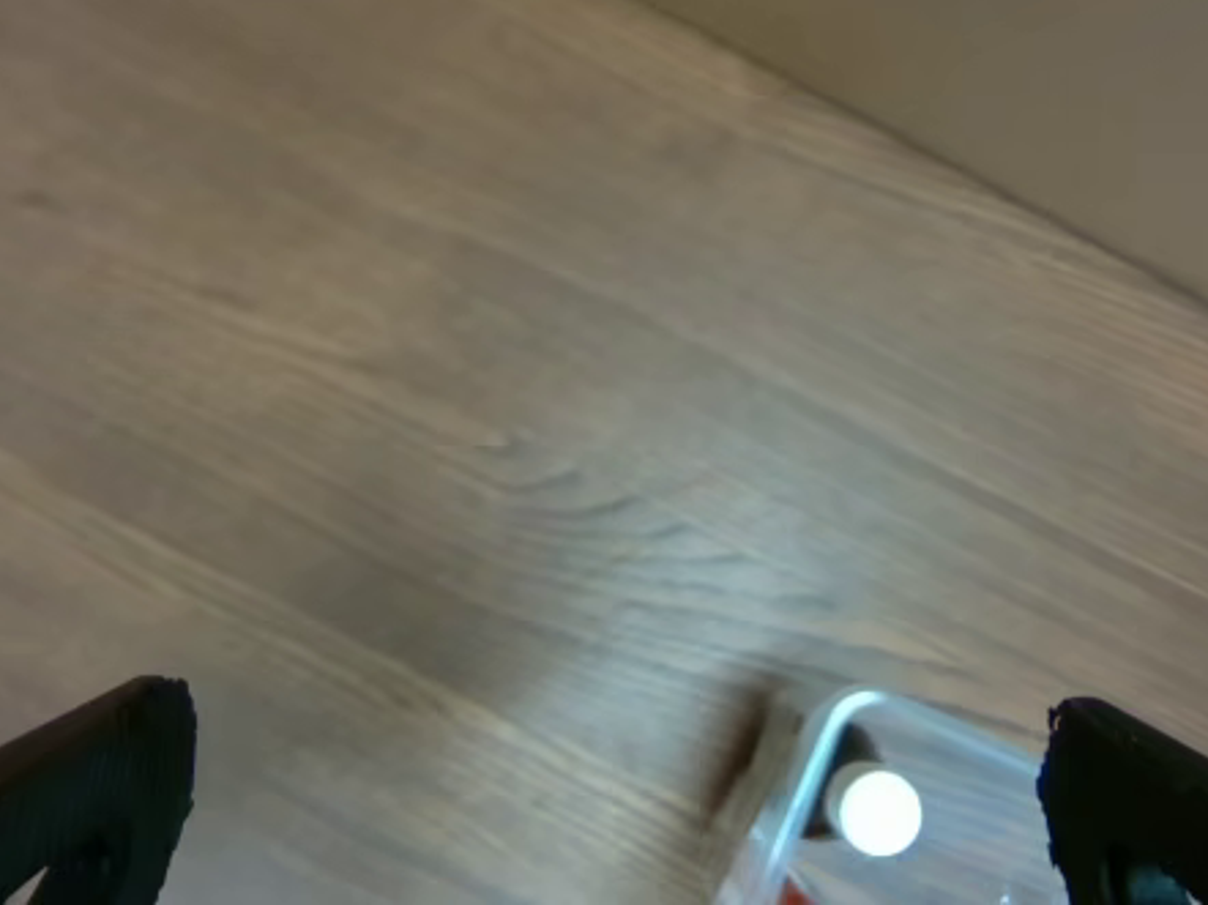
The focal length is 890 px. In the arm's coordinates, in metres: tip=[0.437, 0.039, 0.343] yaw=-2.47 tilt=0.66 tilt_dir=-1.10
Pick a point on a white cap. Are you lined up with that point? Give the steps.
White cap: pixel (870, 794)
Going straight down, the gripper lands at: (505, 617)
Gap right in the picture ≈ 0.131 m
Gap up in the picture ≈ -0.060 m
Picture right, in the arm's axes = (cos(yaw), sin(yaw)) = (cos(-2.47), sin(-2.47)) = (-0.783, -0.622)
Picture up, in the arm's axes = (-sin(yaw), cos(yaw)) = (0.622, -0.783)
Move = gap right · picture right + gap up · picture up = 0.131 · (-0.783, -0.622) + (-0.060) · (0.622, -0.783) = (-0.140, -0.035) m
Goal = tip + move = (0.437, 0.039) + (-0.140, -0.035) = (0.297, 0.004) m
Distance to move = √((-0.140)² + (-0.035)²) = 0.144 m
Lined up (within 0.02 m)? 0.144 ≥ 0.02, so no
